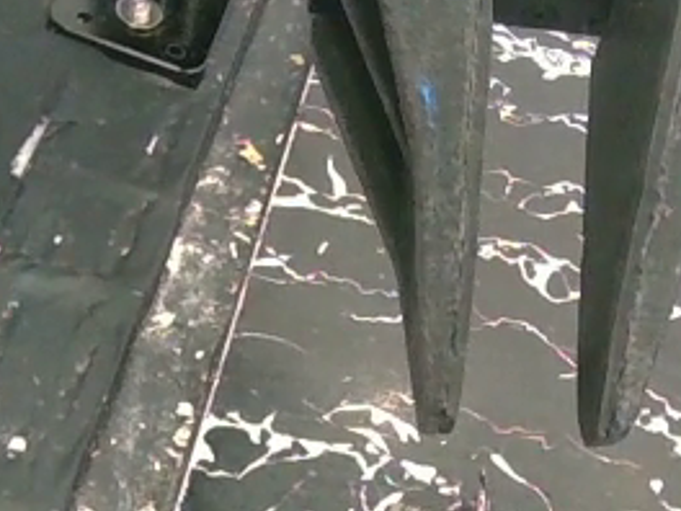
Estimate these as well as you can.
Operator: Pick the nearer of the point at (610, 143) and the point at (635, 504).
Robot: The point at (610, 143)
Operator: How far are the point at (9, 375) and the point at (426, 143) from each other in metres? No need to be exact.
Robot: 0.30 metres
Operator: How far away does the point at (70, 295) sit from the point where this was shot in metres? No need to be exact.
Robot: 0.42 metres
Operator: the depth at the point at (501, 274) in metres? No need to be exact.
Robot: 0.47 metres
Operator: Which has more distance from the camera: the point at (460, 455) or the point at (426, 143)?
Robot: The point at (460, 455)
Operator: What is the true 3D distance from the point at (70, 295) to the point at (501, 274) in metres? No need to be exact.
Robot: 0.19 metres
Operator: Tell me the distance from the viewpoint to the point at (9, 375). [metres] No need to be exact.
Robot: 0.39 metres
